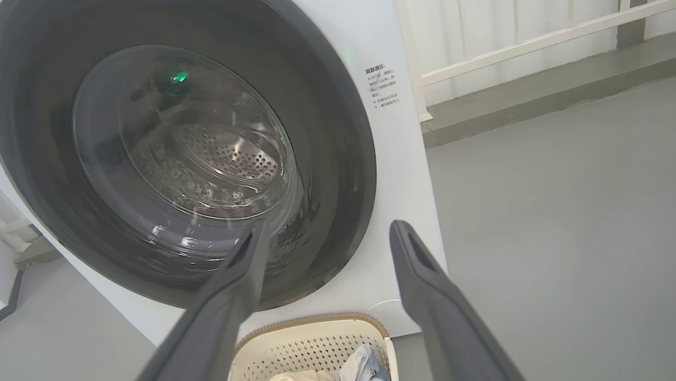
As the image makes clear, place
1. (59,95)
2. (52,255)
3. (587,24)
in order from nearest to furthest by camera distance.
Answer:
(59,95) < (587,24) < (52,255)

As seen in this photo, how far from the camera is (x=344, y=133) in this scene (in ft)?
1.069

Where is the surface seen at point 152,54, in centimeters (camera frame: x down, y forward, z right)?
(-15.2, 33.4, -20.8)

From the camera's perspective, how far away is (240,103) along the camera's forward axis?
1.248 ft

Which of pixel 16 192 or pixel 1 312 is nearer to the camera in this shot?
pixel 16 192

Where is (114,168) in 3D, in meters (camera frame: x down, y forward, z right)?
(-0.032, 0.424, -0.325)

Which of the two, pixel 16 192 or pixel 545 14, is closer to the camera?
pixel 16 192

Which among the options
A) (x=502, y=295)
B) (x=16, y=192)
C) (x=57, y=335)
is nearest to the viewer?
(x=16, y=192)

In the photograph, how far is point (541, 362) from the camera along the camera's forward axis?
19.10 inches

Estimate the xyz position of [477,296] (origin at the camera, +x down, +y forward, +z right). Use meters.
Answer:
(0.214, 0.620, 0.279)

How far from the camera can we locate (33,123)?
341mm

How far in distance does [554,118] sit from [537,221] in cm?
55.6

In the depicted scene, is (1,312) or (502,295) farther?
(1,312)

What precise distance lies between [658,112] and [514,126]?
0.386 meters

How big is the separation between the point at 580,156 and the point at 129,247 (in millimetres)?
1101

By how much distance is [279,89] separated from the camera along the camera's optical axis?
32.1 centimetres

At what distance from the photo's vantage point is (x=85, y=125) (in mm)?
378

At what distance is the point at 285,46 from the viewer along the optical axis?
28.8 centimetres

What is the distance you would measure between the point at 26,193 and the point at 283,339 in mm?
450

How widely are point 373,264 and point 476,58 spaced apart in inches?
41.63

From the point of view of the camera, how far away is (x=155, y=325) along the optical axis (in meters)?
0.547

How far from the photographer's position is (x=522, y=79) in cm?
130.8

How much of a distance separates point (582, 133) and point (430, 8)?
25.55 inches
